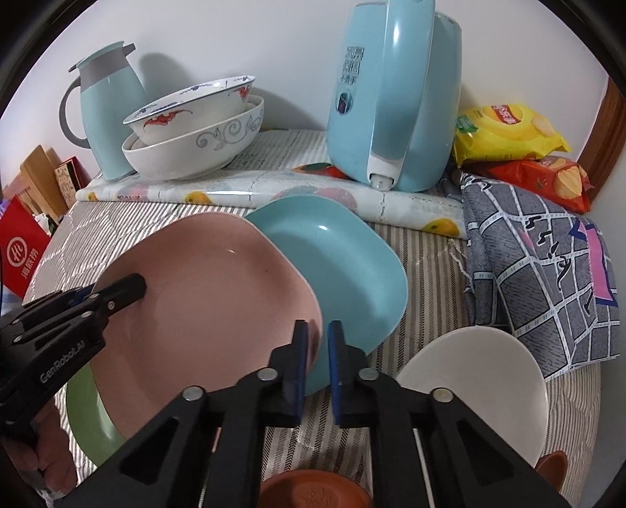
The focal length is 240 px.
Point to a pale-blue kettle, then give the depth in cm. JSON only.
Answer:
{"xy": [391, 94], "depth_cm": 11.3}

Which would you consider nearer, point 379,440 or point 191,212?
point 379,440

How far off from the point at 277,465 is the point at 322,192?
0.216 m

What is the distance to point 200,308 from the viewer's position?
14.2 centimetres

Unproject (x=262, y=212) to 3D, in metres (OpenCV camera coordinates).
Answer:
(-0.046, -0.045, 0.193)

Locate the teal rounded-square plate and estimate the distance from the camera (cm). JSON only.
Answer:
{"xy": [333, 266], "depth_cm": 18.7}

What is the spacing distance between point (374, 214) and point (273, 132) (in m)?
0.232

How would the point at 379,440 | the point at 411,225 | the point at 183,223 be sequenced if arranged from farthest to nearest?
the point at 411,225 > the point at 183,223 > the point at 379,440

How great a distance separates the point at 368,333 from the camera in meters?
0.151

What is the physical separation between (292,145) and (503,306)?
0.308 metres

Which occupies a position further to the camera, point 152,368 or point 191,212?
point 191,212

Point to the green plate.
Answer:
(88,403)

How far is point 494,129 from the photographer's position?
193 mm

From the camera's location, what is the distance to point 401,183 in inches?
8.49

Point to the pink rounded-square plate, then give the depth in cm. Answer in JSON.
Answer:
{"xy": [204, 297], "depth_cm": 14.5}

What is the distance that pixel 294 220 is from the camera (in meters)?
0.203

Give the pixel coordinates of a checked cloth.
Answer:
[548,254]

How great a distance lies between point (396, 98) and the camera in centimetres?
11.5

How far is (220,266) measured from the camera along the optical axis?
15.3 cm

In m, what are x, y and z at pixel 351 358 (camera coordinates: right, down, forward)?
(0.013, 0.036, 0.088)

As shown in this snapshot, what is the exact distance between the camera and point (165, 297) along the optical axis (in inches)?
5.63

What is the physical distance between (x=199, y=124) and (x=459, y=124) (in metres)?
0.291
